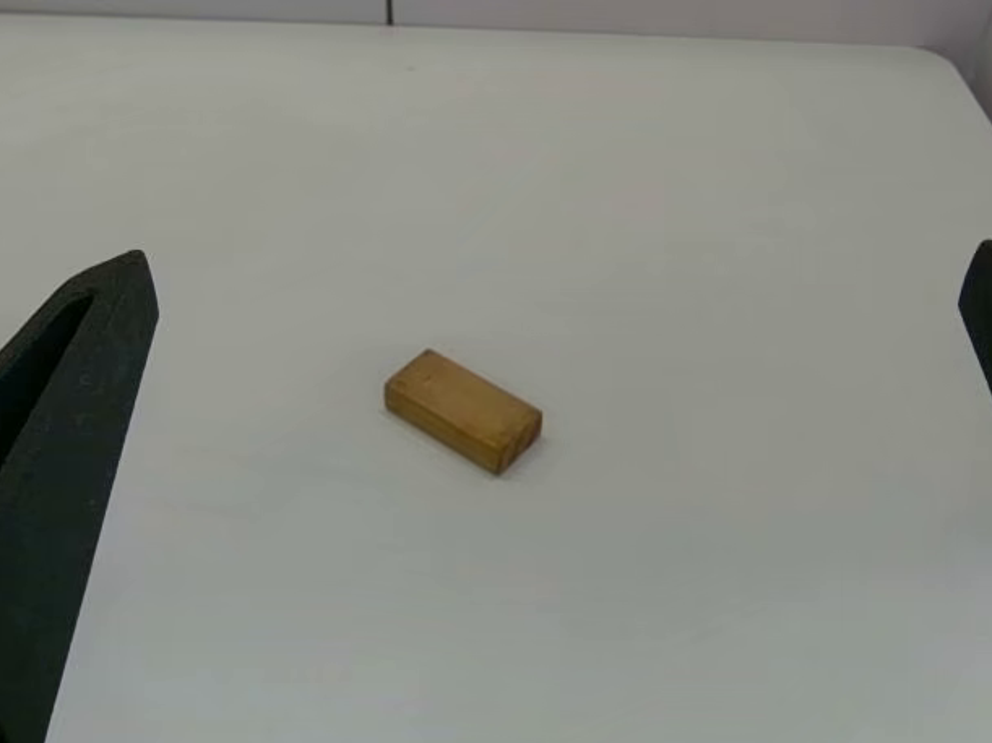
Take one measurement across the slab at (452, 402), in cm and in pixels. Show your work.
Real size ≈ 6.4 cm
Endpoints: (399, 370), (527, 449)
Apparent size = √((527 - 399)² + (449 - 370)²) = 150 px
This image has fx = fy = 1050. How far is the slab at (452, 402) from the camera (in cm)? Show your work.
Distance from the camera = focal length × real size / apparent size = 1050 × 6.4 / 150 = 44.8 cm
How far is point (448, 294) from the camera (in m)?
0.505
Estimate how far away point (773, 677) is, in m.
0.349
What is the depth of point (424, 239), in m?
0.537
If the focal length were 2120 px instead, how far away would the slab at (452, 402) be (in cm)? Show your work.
Distance from the camera = focal length × real size / apparent size = 2120 × 6.4 / 150 = 90.5 cm
